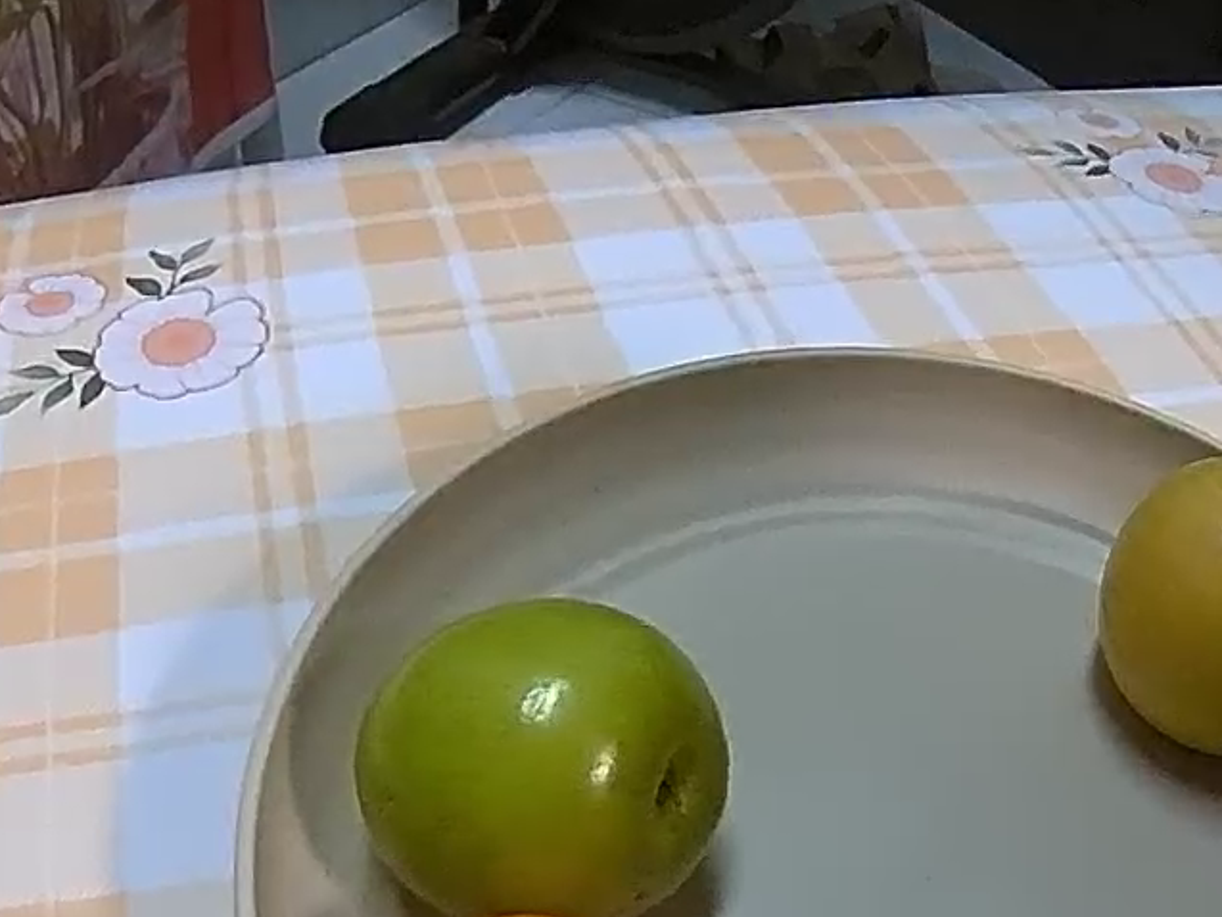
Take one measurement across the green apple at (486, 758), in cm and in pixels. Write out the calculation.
Real size ≈ 4.8 cm
Edges: (355, 751), (727, 771)
Size in pixels = √((727 - 355)² + (771 - 751)²) = 373 px
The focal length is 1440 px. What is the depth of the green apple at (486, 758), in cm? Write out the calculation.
Distance = focal length × real size / size in pixels = 1440 × 4.8 / 373 = 18.5 cm
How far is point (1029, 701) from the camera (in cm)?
22.5
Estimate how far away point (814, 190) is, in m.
0.342
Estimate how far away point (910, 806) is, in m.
0.213
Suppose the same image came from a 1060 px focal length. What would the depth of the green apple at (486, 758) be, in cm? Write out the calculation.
Distance = focal length × real size / size in pixels = 1060 × 4.8 / 373 = 13.6 cm
